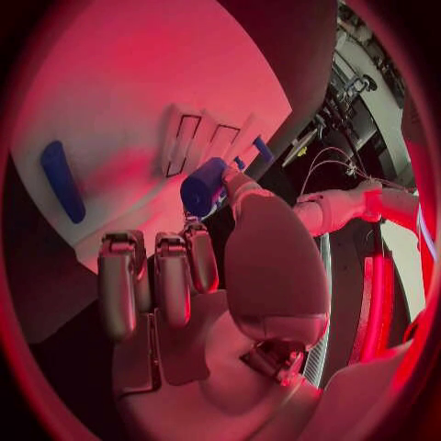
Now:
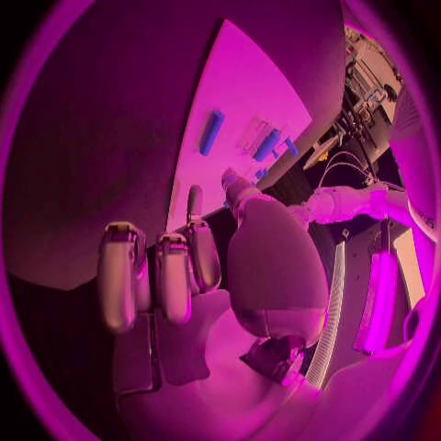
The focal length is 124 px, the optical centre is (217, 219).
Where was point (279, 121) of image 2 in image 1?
[238, 112]
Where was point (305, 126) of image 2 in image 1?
[283, 119]
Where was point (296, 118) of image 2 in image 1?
[268, 107]
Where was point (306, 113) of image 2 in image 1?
[283, 99]
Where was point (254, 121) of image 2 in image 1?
[172, 120]
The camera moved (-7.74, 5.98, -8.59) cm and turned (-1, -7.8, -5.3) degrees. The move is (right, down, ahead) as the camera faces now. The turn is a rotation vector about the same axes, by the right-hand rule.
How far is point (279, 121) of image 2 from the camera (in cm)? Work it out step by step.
Same point in image 1: (238, 112)
Lens distortion: too large to triangulate
Depth by eye: about 20.6 cm
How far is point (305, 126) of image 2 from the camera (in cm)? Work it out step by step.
Same point in image 1: (283, 119)
Lens distortion: too large to triangulate
Depth by eye: about 28.5 cm
